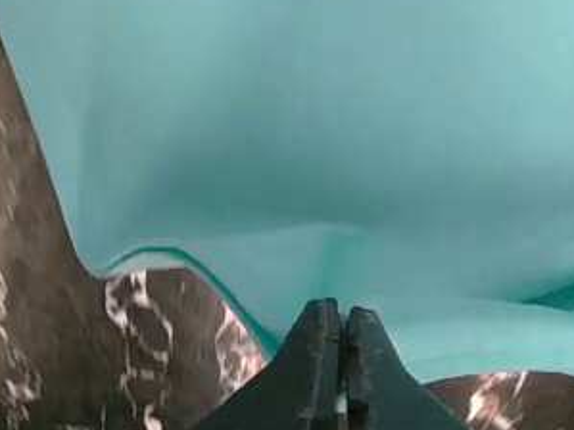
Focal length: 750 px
distance from camera to the spot at x=25, y=267: 0.311 m
the spot at x=164, y=58 camera range: 0.281 m
farthest of the spot at x=177, y=356 and the spot at x=175, y=6: The spot at x=177, y=356
depth reading for the spot at x=183, y=306: 0.327 m
d(the spot at x=177, y=356, the spot at x=25, y=267): 0.073 m
